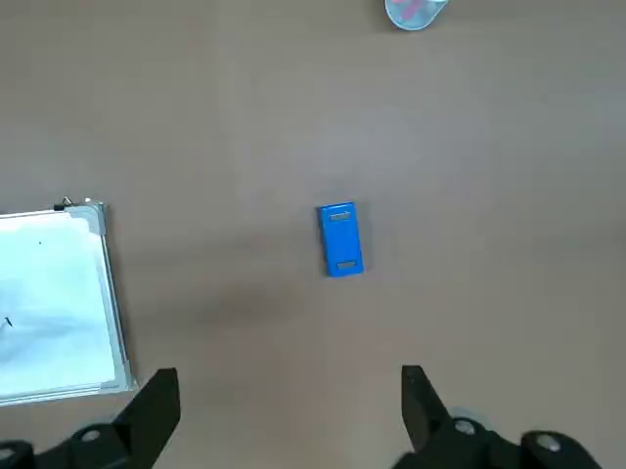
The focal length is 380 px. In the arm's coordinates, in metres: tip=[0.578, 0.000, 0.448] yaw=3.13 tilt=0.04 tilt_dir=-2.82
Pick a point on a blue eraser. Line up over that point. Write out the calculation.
Blue eraser: pixel (337, 217)
Where the gripper would land: (298, 243)
Offset right in the picture ≈ 0.059 m
Offset up in the picture ≈ 0.041 m
Picture right, in the arm's axes = (cos(yaw), sin(yaw)) = (cos(3.13), sin(3.13)) = (-1.000, 0.012)
Picture up, in the arm's axes = (-sin(yaw), cos(yaw)) = (-0.012, -1.000)
Move = offset right × picture right + offset up × picture up = 0.059 × (-1.000, 0.012) + 0.041 × (-0.012, -1.000) = (-0.059, -0.040) m
New position = tip + move = (0.578, 0.000) + (-0.059, -0.040) = (0.519, -0.040) m
Distance to move = √((-0.059)² + (-0.040)²) = 0.071 m
Already lined up (within 0.02 m)? 0.071 ≥ 0.02, so no
